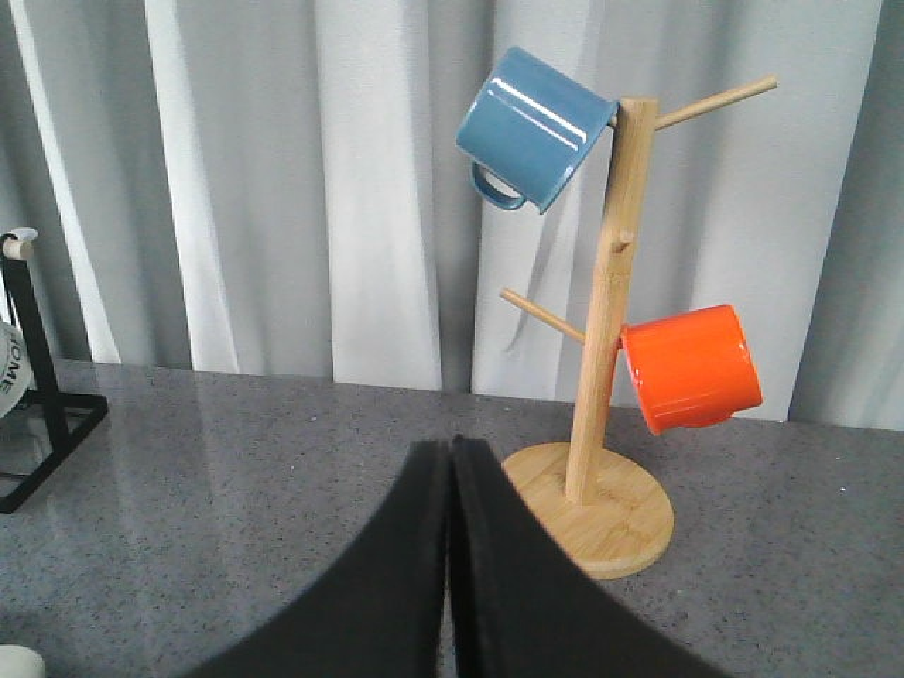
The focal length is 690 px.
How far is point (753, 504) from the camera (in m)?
0.517
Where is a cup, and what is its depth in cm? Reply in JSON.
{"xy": [531, 123], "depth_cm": 37.1}
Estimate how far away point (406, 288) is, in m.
0.603
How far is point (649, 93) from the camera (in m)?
0.527
